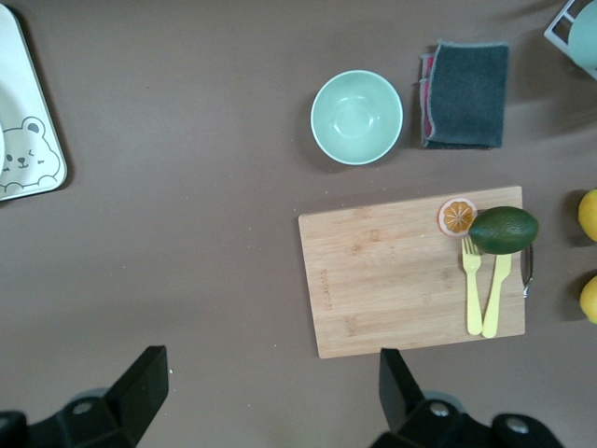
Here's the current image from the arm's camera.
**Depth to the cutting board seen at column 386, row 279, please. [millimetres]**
557 mm, roughly.

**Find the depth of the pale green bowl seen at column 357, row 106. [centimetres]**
50.4 cm, roughly.

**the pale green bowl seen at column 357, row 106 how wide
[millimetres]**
Probably around 120 mm.

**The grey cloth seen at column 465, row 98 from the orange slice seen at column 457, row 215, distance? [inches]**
They're about 6.5 in apart.

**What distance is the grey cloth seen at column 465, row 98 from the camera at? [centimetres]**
49.5 cm or so.

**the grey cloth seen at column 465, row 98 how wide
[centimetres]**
11.7 cm

